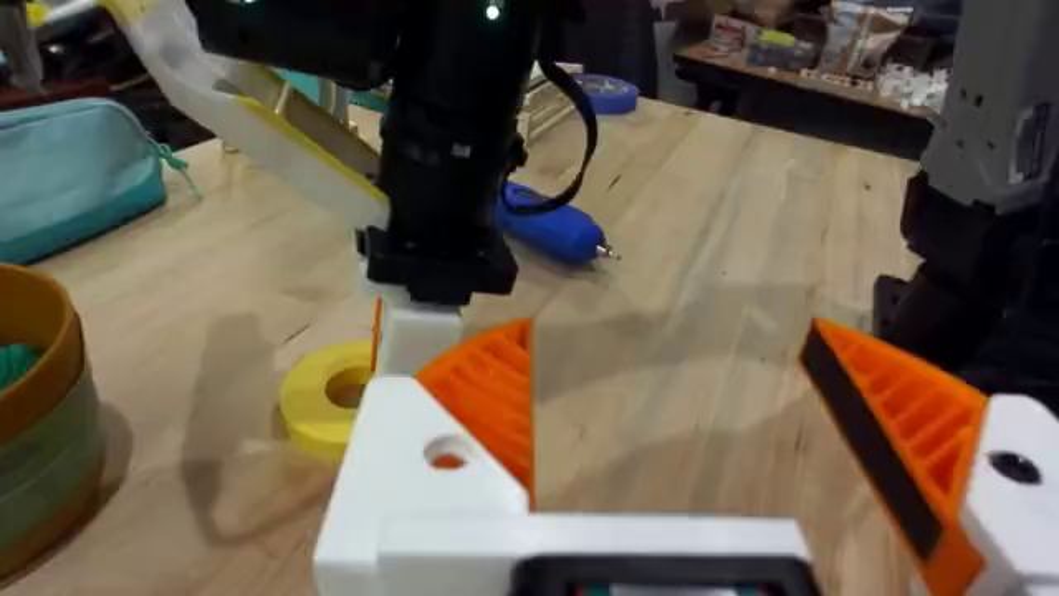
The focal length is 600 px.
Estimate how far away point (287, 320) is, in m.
0.440
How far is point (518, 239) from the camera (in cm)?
55.6
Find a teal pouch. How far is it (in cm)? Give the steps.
Position in the image: (83, 158)
Edge pixels: (73, 100), (97, 233)
Span in pixels = √((97 - 73)² + (233 - 100)²) = 135 px
Actual span ≈ 11.1 cm
Distance = focal length · actual span / span in pixels = 600 · 11.1 / 135 = 49.3 cm
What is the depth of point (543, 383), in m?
0.406
